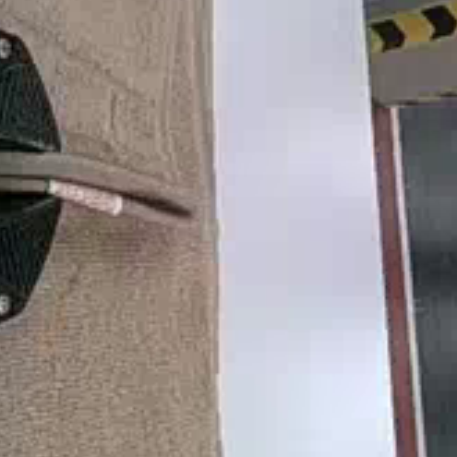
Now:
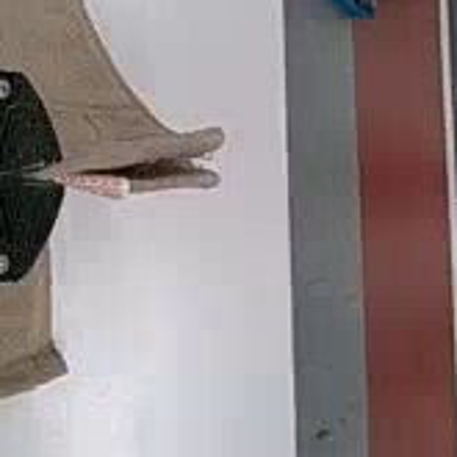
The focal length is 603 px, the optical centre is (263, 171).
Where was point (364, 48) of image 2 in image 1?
hidden
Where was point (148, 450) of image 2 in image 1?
out of view
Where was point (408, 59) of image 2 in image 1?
hidden
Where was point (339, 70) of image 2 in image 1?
hidden
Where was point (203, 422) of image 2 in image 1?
out of view
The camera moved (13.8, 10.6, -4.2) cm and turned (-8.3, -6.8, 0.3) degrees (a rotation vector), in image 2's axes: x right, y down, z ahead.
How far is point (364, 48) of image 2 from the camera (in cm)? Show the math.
Match in image 1: hidden, so can't triangulate
Depth ≈ 237.5 cm
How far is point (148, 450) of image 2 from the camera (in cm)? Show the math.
Match in image 1: out of view, so can't triangulate
Depth ≈ 39.2 cm
